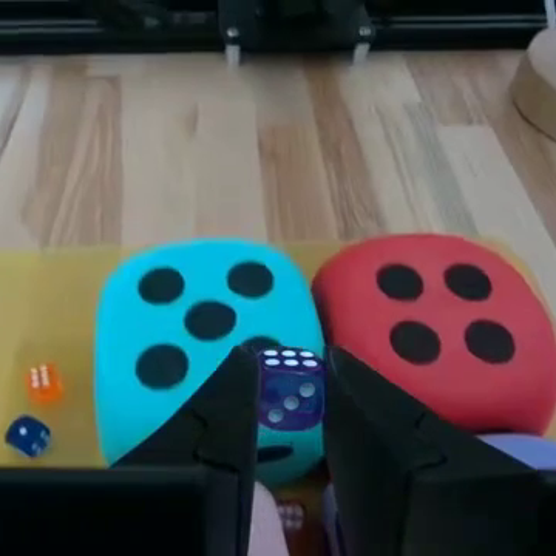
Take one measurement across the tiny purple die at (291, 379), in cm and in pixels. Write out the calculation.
Actual size ≈ 1.7 cm
Edge pixels: (291, 348), (291, 430)
Apparent size = 430 - 348 = 82 px
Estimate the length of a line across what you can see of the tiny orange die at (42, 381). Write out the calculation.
Actual size ≈ 1.8 cm
Edge pixels: (37, 365), (50, 401)
Apparent size = √((50 - 37)² + (401 - 365)²) = 38 px
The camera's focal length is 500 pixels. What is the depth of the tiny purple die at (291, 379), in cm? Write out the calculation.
Depth = focal length · actual size / apparent size = 500 · 1.7 / 82 = 10.4 cm
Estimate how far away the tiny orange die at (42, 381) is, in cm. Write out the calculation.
Depth = focal length · actual size / apparent size = 500 · 1.8 / 38 = 23.7 cm
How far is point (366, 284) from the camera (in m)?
0.184
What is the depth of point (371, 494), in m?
0.071
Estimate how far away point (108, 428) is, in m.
0.160
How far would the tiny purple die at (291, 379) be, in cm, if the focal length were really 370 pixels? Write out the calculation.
Depth = focal length · actual size / apparent size = 370 · 1.7 / 82 = 7.7 cm
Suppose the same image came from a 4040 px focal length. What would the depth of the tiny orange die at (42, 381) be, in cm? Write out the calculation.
Depth = focal length · actual size / apparent size = 4040 · 1.8 / 38 = 191.4 cm
